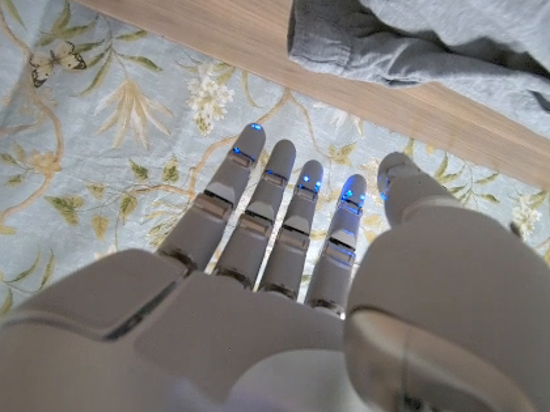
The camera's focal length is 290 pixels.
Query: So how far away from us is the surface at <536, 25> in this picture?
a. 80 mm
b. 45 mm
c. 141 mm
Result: c.
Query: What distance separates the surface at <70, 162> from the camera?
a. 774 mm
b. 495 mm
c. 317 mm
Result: b.
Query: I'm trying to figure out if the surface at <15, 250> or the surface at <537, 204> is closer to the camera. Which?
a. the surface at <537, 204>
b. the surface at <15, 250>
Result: b.
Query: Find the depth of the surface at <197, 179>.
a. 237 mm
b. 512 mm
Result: b.
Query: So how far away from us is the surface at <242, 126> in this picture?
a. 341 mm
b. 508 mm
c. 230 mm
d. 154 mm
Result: b.
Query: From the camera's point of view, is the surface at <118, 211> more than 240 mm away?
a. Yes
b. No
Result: a.
